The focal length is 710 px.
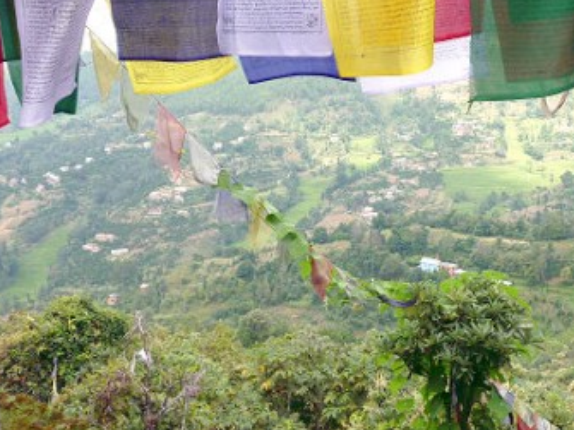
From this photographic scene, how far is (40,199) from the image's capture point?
41369 mm

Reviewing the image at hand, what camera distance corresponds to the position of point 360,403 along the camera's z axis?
5.35 meters

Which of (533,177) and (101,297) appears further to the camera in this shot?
(533,177)

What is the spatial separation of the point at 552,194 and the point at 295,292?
804 inches

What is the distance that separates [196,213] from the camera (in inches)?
1598

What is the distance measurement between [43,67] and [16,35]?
0.25 m

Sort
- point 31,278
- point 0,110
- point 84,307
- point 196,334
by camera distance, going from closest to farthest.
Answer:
point 0,110 < point 84,307 < point 196,334 < point 31,278

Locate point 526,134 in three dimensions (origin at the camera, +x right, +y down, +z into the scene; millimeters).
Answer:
(17412, -5874, 49952)

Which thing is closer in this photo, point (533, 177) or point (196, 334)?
point (196, 334)

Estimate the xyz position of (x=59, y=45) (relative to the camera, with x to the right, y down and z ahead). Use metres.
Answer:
(-0.67, -0.51, 2.21)

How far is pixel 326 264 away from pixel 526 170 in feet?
151

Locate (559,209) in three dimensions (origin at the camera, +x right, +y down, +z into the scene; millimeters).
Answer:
(14442, -289, 36205)

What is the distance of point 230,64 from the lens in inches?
105

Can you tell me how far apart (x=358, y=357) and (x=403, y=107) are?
2004 inches

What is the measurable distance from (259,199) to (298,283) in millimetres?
23782

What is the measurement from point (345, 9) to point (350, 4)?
2cm

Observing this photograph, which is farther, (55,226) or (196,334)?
(55,226)

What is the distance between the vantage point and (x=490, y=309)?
273cm

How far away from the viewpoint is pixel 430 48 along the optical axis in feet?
6.04

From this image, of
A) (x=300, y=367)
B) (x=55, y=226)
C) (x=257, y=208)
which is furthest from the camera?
(x=55, y=226)

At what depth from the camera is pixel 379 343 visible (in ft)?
9.70

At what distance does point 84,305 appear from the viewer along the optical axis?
704 centimetres

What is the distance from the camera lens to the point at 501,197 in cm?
4088
